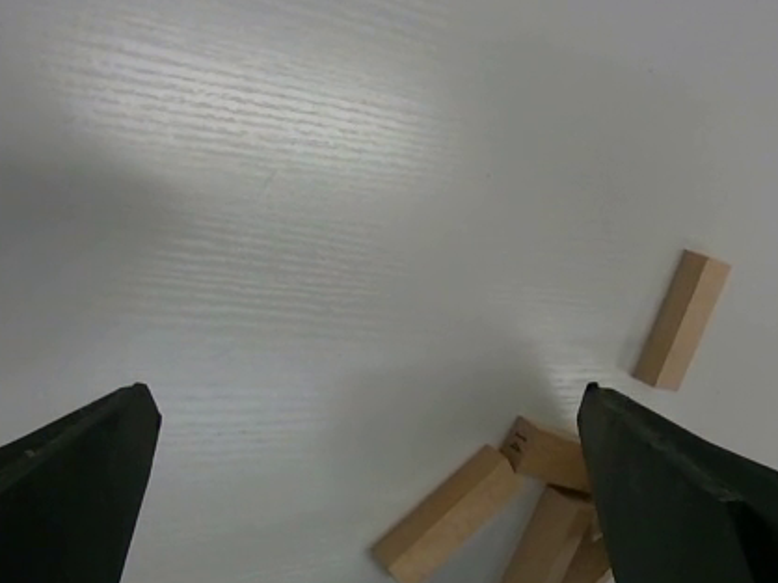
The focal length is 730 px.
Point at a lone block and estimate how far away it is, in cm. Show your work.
Pixel: (682, 319)
Opposite edges: (653, 386), (708, 256)
Apparent span = sqrt((708 - 653)**2 + (386 - 256)**2) = 141 px
True span ~ 7.4 cm
Distance = focal length * true span / apparent span = 730 * 7.4 / 141 = 38.3 cm
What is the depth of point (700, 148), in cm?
36.4
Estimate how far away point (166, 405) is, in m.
0.254
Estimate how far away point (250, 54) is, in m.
0.229
